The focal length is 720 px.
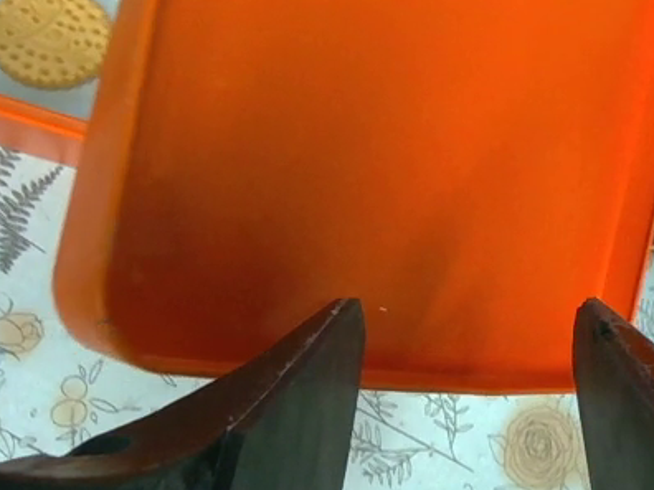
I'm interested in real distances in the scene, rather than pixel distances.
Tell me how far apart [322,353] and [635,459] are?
0.168 ft

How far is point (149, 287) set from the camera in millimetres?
142

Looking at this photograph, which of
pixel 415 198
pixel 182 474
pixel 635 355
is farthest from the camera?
pixel 415 198

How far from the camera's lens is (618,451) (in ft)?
0.319

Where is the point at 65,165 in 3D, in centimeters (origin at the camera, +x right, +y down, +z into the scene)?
(-11.0, -3.4, 33.3)

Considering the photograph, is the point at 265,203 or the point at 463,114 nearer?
the point at 265,203

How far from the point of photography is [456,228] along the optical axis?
7.18 inches

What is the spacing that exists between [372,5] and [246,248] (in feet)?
0.209

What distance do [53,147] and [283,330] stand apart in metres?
0.186

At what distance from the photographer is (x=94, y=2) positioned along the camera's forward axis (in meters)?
0.334

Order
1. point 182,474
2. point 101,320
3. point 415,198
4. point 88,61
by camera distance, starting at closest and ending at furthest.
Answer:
point 182,474
point 101,320
point 415,198
point 88,61

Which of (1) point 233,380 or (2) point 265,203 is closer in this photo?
(1) point 233,380

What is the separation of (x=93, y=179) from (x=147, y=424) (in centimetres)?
5.4

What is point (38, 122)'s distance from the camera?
0.934ft

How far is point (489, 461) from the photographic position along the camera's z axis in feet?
1.103

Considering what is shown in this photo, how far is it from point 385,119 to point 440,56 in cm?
2.3

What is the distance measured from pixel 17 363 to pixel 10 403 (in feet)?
0.051

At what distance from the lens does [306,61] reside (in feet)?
0.524

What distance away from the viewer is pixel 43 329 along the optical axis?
1.046 ft

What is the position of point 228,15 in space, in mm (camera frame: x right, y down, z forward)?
(-19, -46, 149)

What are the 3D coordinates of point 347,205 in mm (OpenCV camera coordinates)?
(5, -9, 167)

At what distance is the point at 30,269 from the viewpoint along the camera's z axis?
12.71 inches

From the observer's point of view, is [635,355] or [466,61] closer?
[635,355]
